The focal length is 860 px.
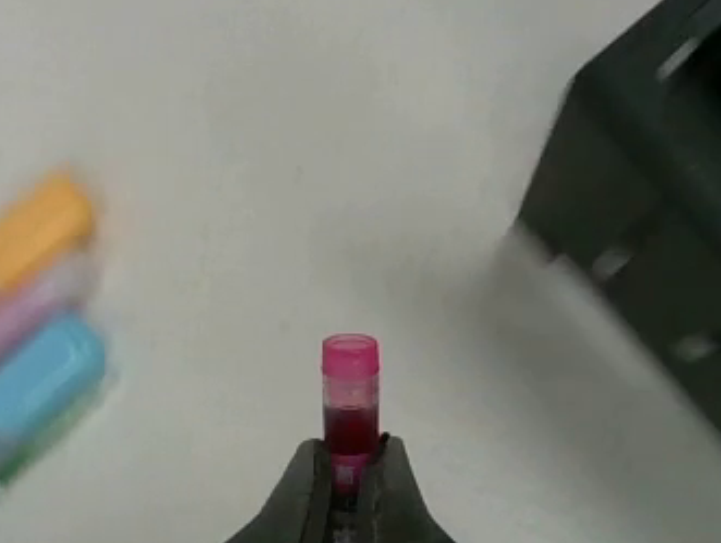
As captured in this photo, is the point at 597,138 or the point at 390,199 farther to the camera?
the point at 390,199

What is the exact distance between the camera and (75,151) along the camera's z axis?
0.304 metres

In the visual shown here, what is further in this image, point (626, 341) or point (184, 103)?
point (184, 103)

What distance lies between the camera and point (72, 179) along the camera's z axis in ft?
0.989

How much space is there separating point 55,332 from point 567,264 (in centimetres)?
16.8

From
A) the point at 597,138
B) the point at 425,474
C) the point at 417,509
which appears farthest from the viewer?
the point at 425,474

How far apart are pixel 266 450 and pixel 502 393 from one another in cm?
8.0

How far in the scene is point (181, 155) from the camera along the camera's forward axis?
0.300 meters

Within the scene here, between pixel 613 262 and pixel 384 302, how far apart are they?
0.082 meters

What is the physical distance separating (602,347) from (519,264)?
38 mm

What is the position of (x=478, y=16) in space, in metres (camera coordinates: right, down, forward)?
(0.040, -0.086, 0.298)

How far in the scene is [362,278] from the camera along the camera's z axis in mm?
288

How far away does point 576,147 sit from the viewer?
0.198 m

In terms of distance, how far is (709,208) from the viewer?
0.159m

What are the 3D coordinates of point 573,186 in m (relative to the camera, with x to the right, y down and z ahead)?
(0.054, -0.021, 0.218)

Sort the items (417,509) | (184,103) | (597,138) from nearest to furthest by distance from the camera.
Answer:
(417,509) → (597,138) → (184,103)

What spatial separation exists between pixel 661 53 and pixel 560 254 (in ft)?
0.405

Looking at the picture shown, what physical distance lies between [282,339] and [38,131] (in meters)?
0.113

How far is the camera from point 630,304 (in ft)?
0.819

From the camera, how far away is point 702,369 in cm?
23.4

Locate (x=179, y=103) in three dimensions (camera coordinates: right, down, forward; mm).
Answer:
(-62, -57, 303)

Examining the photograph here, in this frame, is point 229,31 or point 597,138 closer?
point 597,138

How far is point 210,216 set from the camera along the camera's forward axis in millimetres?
296
